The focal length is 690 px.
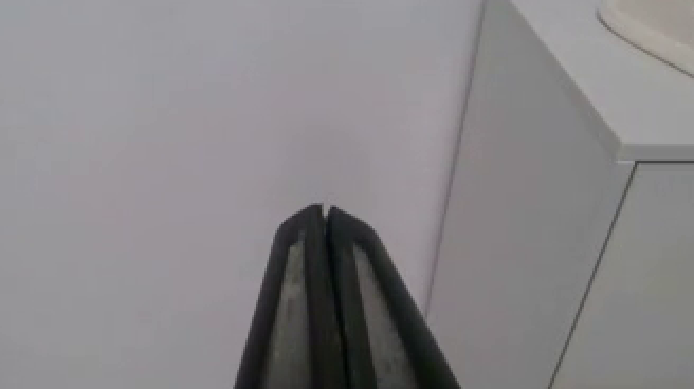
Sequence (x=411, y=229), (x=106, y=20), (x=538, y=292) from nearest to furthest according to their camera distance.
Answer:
(x=538, y=292) → (x=106, y=20) → (x=411, y=229)

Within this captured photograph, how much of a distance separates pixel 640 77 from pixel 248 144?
1.274 ft

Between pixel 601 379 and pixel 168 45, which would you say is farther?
pixel 168 45

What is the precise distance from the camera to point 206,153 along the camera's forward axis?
72.8 cm

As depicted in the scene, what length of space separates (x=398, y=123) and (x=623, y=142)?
0.348m

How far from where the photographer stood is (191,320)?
2.787 feet

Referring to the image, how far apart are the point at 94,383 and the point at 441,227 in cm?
51.2

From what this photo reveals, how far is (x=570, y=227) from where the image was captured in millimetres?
470

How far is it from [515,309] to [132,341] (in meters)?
0.512

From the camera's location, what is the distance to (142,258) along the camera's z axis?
0.788 metres

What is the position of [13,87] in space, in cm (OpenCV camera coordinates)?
(-33.3, -10.7, 66.4)

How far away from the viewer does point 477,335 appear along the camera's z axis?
66.9 centimetres

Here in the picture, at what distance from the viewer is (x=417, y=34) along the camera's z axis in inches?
27.18

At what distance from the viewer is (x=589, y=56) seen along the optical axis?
0.500m

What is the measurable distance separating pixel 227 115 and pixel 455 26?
239mm

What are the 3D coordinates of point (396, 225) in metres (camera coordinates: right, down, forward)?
(0.054, 0.036, 0.796)

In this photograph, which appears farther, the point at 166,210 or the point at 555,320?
the point at 166,210

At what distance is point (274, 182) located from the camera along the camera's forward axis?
75.5 centimetres

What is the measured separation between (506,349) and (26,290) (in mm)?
566

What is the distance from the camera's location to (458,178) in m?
0.742

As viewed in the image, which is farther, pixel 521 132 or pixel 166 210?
pixel 166 210

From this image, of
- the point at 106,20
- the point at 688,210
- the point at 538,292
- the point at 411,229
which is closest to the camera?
the point at 688,210

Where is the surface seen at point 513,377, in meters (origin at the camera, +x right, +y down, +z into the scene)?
(0.136, 0.152, 0.576)
